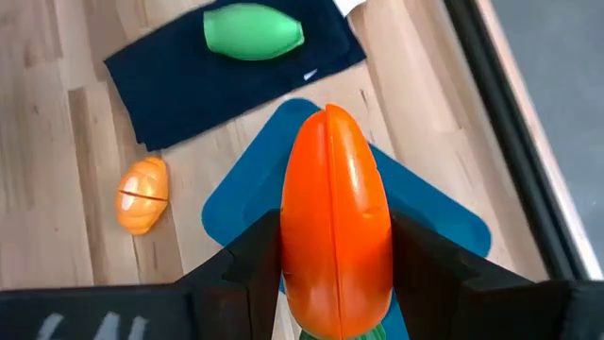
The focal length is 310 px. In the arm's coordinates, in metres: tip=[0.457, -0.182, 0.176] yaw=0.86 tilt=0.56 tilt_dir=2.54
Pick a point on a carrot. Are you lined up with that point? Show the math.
Carrot: pixel (335, 219)
Going straight down, the gripper lands at: (337, 222)
Offset right in the image: about -0.001 m
Offset up in the image: about -0.001 m
Image right, in the arm's axes = (cos(yaw), sin(yaw)) = (cos(0.86), sin(0.86)) = (0.652, 0.758)
Image up, in the arm's axes = (-sin(yaw), cos(yaw)) = (-0.758, 0.652)
Move = offset right * image right + offset up * image up = -0.001 * (0.652, 0.758) + (-0.001) * (-0.758, 0.652) = (0.000, -0.001) m
Target = tip + move = (0.457, -0.182) + (0.000, -0.001) = (0.457, -0.183) m
Distance to move = sqrt(0.000^2 + (-0.001)^2) = 0.001 m
Lined up (within 0.02 m)? 0.001 < 0.02, so yes
